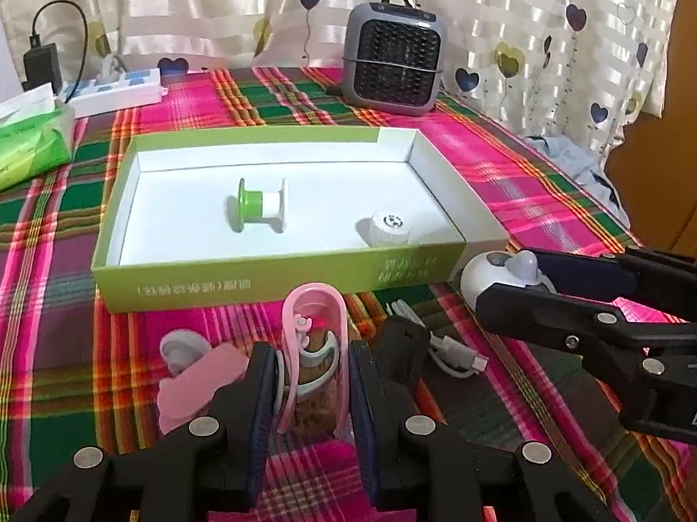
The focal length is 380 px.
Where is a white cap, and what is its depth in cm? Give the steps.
Position in the image: (387, 228)
Opposite edges: (368, 227), (409, 227)
Size in pixels = 409 − 368 = 41 px
Actual size ≈ 2.6 cm
Distance from the camera = focal length × actual size / size in pixels = 380 × 2.6 / 41 = 24.1 cm
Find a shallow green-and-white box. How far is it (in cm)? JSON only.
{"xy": [172, 245], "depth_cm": 23.0}
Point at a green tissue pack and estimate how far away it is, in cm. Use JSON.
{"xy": [20, 139], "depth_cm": 25.8}
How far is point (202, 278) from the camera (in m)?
0.182
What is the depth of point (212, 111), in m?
0.392
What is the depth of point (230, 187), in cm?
28.0
